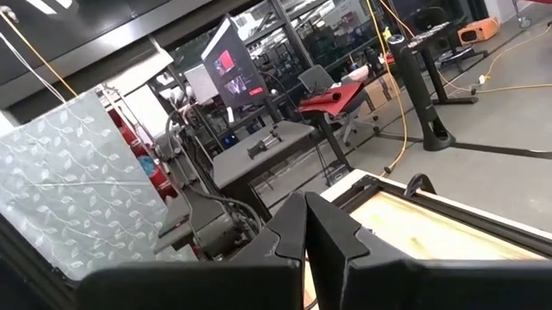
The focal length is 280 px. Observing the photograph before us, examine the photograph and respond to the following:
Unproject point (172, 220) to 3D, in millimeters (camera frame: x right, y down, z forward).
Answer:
(-481, 293, 1232)

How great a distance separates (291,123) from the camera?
4.438ft

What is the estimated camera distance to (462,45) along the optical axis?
13.076 feet

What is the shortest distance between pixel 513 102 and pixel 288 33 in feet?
8.015

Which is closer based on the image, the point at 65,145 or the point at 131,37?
the point at 65,145

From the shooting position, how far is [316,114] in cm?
259.7

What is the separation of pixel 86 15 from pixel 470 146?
380.6 centimetres

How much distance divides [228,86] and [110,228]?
149.4 cm

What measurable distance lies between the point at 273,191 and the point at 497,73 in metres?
2.795

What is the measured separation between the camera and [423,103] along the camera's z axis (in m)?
2.329

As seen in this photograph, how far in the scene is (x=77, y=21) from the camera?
284.4cm

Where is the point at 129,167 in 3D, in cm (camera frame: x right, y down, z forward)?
(-109.9, 9.2, 201.0)

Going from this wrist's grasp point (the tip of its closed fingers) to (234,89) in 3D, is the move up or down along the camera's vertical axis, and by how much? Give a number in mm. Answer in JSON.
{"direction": "up", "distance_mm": 317}

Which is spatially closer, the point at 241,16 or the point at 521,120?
the point at 521,120

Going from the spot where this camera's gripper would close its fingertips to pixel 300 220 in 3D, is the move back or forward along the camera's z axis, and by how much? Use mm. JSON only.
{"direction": "back", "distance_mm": 31}

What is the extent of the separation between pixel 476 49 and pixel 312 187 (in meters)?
3.107

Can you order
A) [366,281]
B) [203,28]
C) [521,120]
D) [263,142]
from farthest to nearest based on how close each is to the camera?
[203,28] → [521,120] → [263,142] → [366,281]

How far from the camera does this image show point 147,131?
242.6 centimetres

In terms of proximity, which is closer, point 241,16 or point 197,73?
point 197,73

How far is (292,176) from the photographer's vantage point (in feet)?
11.382

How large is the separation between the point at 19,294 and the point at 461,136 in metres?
2.731

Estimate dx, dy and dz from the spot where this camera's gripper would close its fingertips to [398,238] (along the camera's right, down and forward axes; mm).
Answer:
(226, 152, 458)

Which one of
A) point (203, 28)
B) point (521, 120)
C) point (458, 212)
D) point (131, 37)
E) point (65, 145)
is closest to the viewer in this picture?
point (458, 212)

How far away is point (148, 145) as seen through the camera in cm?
229.4

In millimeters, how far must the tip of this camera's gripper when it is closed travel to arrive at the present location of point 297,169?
3498

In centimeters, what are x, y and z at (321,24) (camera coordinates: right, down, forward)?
(50.7, -168.1, 359.3)

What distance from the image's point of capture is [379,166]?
8.462 feet
